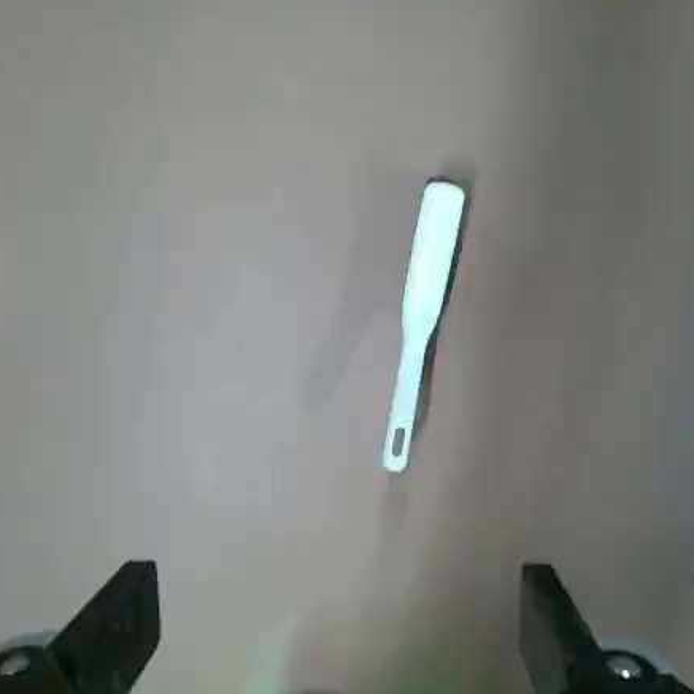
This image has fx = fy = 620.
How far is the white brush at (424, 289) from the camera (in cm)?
58.0
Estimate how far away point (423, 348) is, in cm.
60.4
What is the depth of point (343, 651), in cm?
72.3
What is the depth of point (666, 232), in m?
0.623
